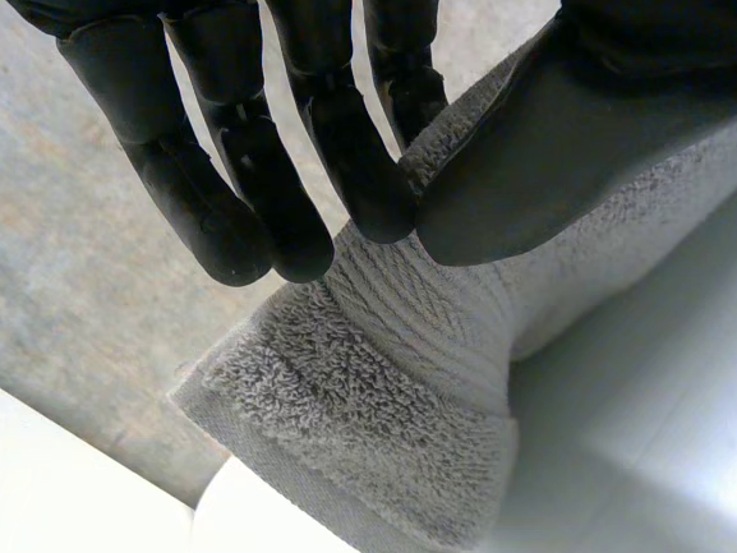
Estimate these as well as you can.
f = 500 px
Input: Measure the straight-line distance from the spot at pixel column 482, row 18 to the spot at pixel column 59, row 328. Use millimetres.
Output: 749 mm.
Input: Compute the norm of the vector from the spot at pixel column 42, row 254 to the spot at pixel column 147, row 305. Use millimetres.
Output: 137 mm.
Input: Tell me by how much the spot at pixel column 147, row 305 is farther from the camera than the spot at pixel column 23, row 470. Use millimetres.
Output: 147 mm.
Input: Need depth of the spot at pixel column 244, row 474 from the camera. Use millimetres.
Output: 621 mm.
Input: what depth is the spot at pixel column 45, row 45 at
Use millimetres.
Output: 617 mm.
